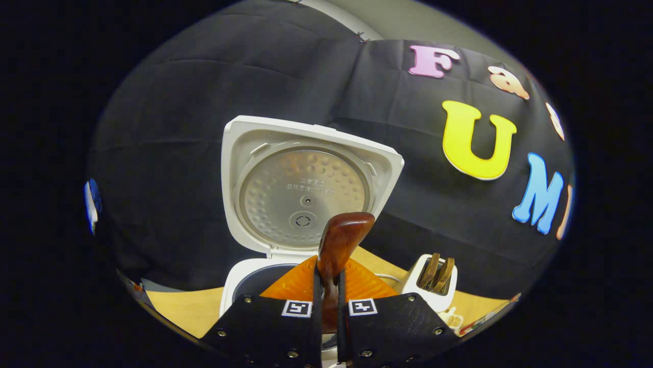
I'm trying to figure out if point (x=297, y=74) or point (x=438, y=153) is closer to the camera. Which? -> point (x=438, y=153)
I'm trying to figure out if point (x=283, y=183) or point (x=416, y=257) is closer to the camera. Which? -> point (x=283, y=183)
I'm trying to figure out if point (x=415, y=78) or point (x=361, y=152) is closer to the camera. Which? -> point (x=361, y=152)
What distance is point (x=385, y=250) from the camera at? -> roughly 0.658 meters
